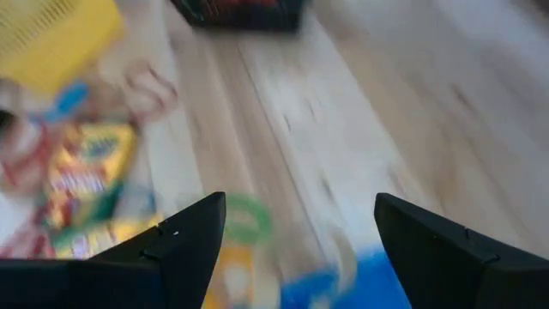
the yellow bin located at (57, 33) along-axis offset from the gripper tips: 22.8 cm
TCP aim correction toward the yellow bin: Left: 24.4 cm, up: 7.6 cm
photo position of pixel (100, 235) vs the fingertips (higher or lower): Lower
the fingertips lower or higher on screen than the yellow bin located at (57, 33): Lower
